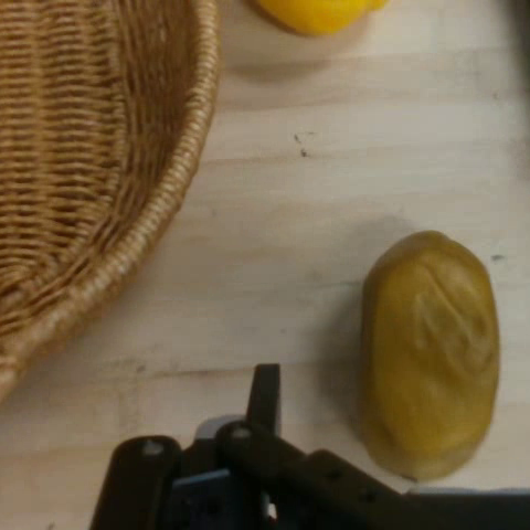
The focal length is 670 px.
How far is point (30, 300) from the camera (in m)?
0.28
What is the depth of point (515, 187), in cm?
30.5
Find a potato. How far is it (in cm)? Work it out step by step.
Pixel: (430, 315)
Edges: (430, 232), (430, 477)
Size in pixels = 477 - 232 = 245 px
True size ≈ 8.8 cm
Depth = focal length · true size / size in pixels = 670 · 8.8 / 245 = 24.1 cm
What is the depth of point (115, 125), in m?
0.30
